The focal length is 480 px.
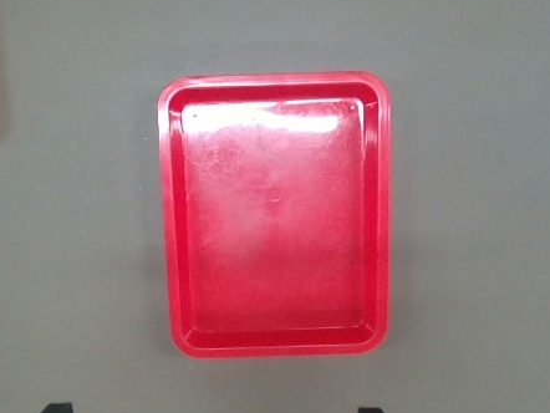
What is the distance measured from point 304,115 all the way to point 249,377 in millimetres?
337

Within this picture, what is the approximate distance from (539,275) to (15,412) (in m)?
0.701

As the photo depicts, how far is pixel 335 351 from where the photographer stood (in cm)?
58.1

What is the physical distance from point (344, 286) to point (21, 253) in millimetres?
407

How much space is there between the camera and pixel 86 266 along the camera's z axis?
59.0 cm

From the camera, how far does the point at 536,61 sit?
23.23 inches

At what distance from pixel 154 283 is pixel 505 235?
1.446ft

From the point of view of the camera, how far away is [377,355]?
0.613 m

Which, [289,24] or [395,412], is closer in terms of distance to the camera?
[289,24]

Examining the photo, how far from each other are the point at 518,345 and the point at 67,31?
2.221 ft

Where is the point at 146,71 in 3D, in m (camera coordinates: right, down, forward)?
(-0.152, -0.159, 0.573)

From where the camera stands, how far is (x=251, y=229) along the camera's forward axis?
593mm

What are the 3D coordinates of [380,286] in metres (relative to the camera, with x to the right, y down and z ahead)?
(0.127, 0.098, 0.583)

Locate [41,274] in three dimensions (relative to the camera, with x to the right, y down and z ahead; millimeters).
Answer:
(-295, 85, 589)

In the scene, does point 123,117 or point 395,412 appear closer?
point 123,117

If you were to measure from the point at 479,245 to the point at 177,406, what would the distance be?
0.437 m

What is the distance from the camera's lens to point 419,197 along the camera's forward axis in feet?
1.962

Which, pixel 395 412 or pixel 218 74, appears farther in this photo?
pixel 395 412

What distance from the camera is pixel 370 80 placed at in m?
0.553

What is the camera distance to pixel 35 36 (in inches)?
22.24

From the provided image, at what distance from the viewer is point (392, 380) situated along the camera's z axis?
617mm
